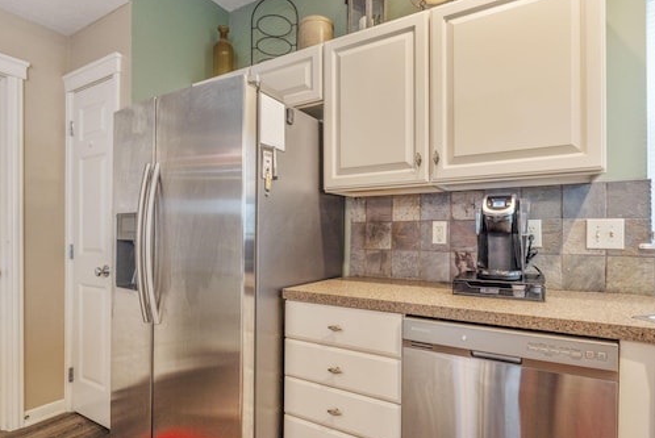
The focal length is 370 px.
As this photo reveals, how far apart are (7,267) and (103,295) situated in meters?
0.55

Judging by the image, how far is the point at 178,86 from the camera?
7.88 ft

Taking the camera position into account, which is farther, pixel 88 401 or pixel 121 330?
pixel 88 401

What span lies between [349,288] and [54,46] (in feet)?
8.15

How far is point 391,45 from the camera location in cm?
167

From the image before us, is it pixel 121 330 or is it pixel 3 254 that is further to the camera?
pixel 3 254

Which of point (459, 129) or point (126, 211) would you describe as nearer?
point (459, 129)

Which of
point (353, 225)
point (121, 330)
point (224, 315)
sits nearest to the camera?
point (224, 315)

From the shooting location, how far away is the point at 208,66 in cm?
262

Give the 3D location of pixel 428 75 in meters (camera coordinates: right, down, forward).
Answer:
(0.43, -0.62, 1.58)

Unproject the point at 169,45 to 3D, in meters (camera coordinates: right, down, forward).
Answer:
(-1.01, -1.10, 2.34)

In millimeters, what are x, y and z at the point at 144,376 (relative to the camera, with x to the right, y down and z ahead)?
(-844, 726, 1684)

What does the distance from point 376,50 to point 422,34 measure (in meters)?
0.22

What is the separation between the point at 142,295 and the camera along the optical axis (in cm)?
161

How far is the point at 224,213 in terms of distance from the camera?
1.47 m

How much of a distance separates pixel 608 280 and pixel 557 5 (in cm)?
109

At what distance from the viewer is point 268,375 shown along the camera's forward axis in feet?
5.15

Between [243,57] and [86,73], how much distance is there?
1011mm

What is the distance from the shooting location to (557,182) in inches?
59.8

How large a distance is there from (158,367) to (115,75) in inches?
65.3

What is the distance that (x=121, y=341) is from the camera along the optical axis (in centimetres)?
177

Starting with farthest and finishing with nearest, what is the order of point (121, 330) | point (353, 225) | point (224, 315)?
1. point (353, 225)
2. point (121, 330)
3. point (224, 315)

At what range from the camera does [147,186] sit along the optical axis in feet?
5.38
